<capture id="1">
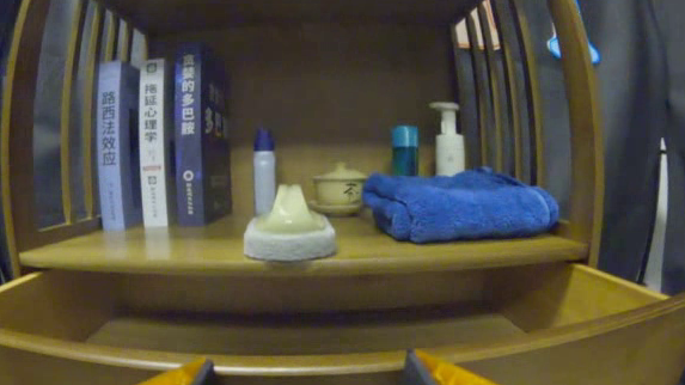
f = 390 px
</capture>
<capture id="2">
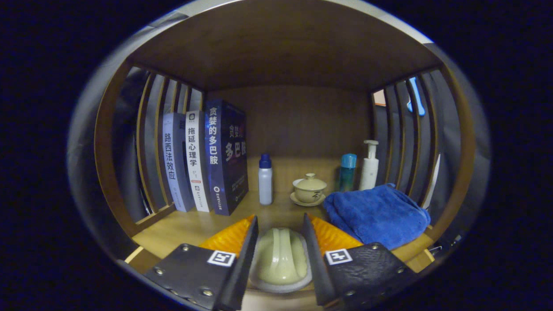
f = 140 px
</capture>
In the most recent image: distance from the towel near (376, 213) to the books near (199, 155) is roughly thirty-five centimetres
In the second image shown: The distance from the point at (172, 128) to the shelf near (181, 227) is twenty-three centimetres.
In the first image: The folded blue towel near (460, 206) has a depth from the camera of thirty-five centimetres.
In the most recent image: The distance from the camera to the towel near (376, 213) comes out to eighteen centimetres.
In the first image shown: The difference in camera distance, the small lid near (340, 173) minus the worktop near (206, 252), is twenty-four centimetres.
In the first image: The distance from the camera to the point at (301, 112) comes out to sixty-five centimetres.
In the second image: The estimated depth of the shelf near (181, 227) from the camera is twenty-one centimetres.
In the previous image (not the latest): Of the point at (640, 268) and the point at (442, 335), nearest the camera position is the point at (442, 335).
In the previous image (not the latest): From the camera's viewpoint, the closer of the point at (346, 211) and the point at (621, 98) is the point at (346, 211).
